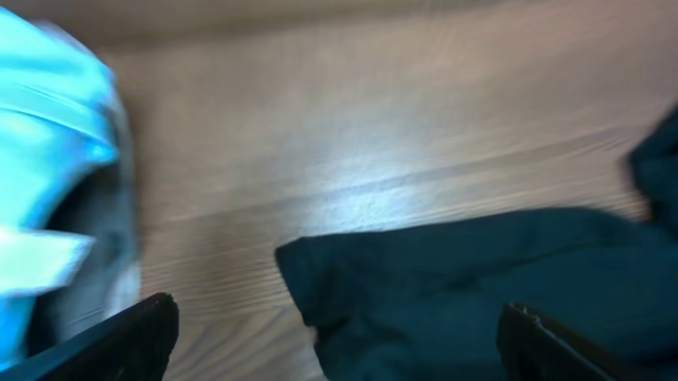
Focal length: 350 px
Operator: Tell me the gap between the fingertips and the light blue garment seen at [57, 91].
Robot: 0.190 m
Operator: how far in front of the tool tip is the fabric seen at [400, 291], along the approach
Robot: 0.161 m
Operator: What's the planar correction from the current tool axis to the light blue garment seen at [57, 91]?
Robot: left by 0.148 m, up by 0.041 m
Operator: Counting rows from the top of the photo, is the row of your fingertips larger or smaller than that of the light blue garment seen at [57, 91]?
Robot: larger
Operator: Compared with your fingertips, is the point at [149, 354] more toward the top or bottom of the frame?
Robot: bottom
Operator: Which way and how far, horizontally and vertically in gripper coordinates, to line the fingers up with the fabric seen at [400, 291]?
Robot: right by 0.054 m, down by 0.139 m
